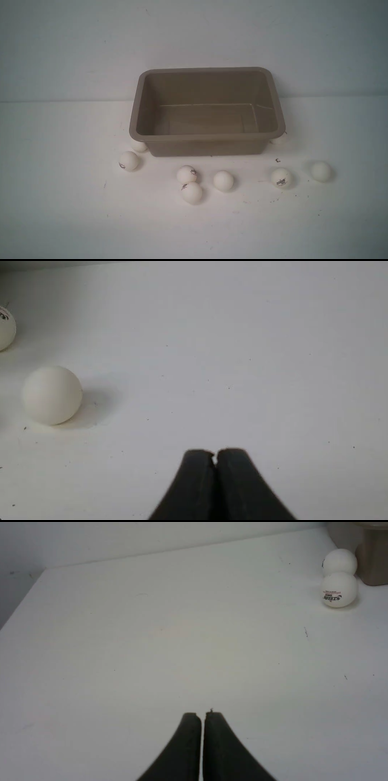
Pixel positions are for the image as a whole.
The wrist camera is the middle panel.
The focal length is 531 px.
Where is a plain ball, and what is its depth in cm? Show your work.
Pixel: (52, 395)
Edge pixels: (22, 398), (82, 393)
Size in the image = √((82 - 22)² + (398 - 393)²) = 60 px
Actual size ≈ 3.8 cm
Distance = focal length · actual size / size in the image = 531 · 3.8 / 60 = 33.6 cm
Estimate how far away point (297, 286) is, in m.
0.506
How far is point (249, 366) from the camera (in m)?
0.408
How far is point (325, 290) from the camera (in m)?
0.497
